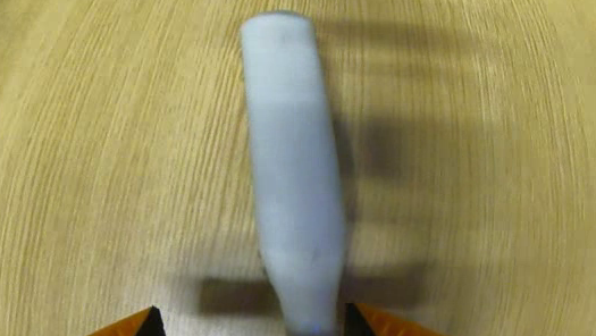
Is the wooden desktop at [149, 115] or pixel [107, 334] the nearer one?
Pixel [107, 334]
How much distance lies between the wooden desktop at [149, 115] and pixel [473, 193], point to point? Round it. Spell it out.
Twenty centimetres
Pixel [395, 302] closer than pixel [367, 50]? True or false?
True
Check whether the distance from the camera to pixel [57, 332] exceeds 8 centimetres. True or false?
True
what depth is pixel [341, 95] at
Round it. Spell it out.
Twenty-one centimetres
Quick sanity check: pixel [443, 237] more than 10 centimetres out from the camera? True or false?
True
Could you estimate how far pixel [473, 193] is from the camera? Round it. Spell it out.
Twenty centimetres
